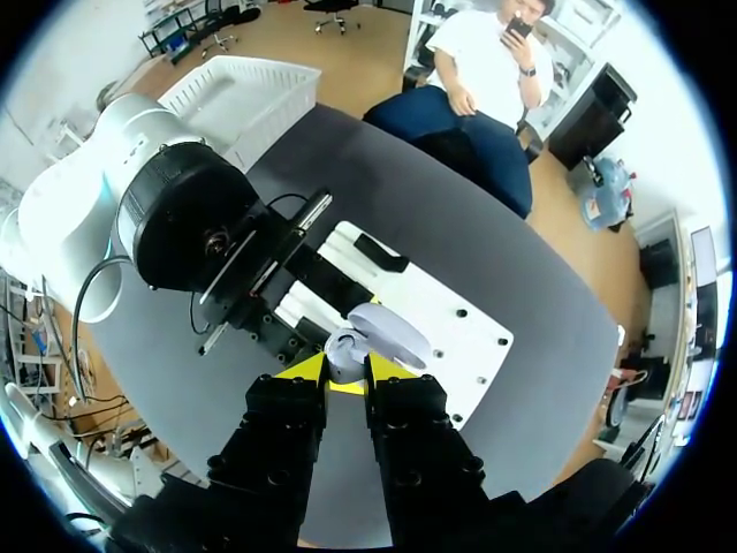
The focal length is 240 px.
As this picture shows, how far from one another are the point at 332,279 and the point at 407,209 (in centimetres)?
23.2

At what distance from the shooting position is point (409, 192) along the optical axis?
0.341m

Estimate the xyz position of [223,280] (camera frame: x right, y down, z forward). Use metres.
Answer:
(-0.075, 0.007, 0.126)

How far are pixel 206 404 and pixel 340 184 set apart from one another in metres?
0.382

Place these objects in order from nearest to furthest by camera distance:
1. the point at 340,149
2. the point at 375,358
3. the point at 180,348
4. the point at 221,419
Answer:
the point at 375,358
the point at 221,419
the point at 180,348
the point at 340,149

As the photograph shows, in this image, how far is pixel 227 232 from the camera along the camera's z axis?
11.1 cm

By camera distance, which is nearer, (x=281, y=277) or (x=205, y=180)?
(x=205, y=180)

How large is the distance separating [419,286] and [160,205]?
0.938 ft

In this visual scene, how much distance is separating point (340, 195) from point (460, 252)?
0.189m

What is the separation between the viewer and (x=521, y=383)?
10.93 inches

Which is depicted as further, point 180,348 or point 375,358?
point 180,348

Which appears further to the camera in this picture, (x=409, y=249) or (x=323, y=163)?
(x=323, y=163)

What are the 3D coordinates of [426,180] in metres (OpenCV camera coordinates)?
(0.110, -0.136, 0.348)

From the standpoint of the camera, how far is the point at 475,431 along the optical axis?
262 millimetres

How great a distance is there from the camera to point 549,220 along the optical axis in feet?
3.863

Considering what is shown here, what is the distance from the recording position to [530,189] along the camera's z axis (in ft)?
2.079

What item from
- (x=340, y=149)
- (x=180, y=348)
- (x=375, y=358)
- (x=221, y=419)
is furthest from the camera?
(x=340, y=149)

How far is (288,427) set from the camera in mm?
64

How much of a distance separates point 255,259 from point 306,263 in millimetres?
31

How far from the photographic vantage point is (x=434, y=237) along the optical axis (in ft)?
1.068

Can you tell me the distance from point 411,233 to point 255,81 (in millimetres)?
472

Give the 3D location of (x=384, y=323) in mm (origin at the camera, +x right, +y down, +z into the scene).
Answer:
(14, 25, 111)

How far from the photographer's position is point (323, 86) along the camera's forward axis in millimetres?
1402
